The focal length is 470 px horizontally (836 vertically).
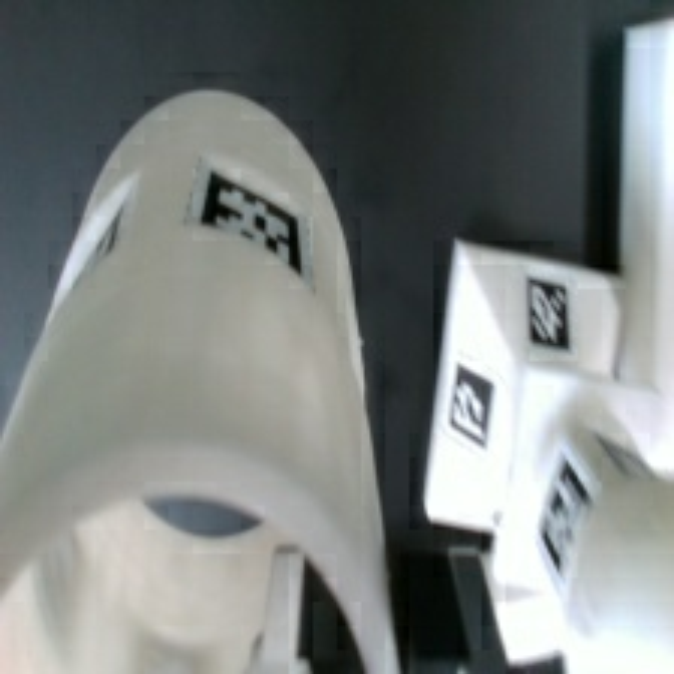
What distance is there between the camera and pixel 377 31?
22.2cm

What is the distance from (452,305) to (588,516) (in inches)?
3.74

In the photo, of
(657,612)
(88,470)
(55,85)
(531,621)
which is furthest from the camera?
(531,621)

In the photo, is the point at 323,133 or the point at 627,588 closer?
the point at 627,588

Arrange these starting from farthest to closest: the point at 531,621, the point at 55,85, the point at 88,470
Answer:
1. the point at 531,621
2. the point at 55,85
3. the point at 88,470

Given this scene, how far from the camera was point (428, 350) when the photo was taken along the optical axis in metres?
0.25

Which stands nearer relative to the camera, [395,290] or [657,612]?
[657,612]

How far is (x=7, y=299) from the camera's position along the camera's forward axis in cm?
23.6

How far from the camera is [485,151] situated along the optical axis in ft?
0.77

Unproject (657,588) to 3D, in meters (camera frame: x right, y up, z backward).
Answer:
(0.086, -0.039, -0.129)

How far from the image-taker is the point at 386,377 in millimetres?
251

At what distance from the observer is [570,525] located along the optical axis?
169 mm

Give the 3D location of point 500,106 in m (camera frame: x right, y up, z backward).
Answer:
(0.077, 0.061, -0.230)

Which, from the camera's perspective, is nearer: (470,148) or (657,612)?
(657,612)

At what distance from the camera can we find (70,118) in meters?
0.22

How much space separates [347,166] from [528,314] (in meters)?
0.10

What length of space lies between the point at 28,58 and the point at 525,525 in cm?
25.0

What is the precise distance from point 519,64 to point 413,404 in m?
0.11

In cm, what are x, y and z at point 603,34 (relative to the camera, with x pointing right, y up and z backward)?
(12.4, 7.9, -22.6)

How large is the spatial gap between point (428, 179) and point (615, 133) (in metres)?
0.09

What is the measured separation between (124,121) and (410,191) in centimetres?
13.8

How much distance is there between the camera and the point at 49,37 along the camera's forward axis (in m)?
0.22

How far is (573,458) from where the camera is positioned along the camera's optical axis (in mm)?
179
